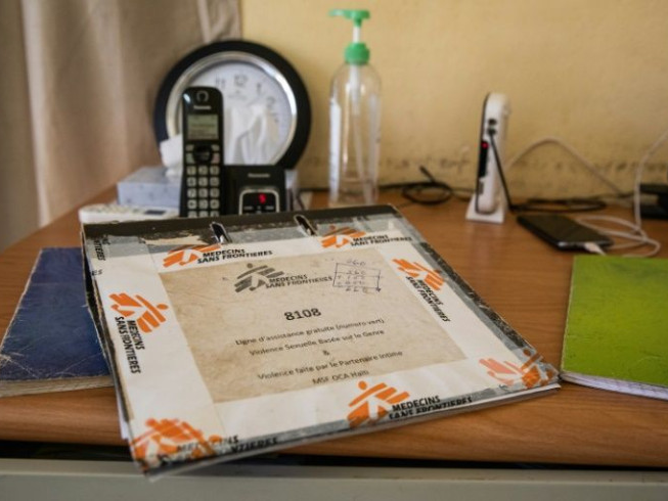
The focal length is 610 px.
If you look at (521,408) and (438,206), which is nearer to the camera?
(521,408)

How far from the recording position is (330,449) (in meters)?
0.42

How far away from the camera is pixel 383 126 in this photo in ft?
3.35

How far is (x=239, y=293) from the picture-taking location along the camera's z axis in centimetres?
51

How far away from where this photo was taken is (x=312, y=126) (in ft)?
3.36

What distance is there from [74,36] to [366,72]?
46 cm

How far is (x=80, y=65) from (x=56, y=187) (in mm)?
204

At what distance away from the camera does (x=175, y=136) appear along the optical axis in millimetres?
960

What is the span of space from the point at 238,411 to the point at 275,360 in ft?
0.19

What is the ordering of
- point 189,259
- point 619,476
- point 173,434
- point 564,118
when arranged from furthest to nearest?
1. point 564,118
2. point 189,259
3. point 619,476
4. point 173,434

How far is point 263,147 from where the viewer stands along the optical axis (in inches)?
36.2

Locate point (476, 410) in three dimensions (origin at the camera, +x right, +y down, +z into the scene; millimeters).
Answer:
(105, 118, 448)

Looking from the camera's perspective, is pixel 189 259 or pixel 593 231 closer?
pixel 189 259

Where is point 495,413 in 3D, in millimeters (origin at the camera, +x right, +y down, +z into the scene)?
(119, 120, 448)

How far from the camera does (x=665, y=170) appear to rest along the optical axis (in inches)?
40.0

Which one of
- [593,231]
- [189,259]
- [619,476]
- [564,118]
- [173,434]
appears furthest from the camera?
[564,118]

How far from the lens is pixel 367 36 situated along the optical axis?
97 centimetres

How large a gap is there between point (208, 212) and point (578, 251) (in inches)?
18.8

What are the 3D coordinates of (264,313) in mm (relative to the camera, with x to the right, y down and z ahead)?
(-57, 51, 498)

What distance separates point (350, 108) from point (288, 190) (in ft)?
0.63

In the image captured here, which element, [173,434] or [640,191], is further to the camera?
[640,191]

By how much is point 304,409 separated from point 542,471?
0.19 m

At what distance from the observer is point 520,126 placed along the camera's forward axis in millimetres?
1010
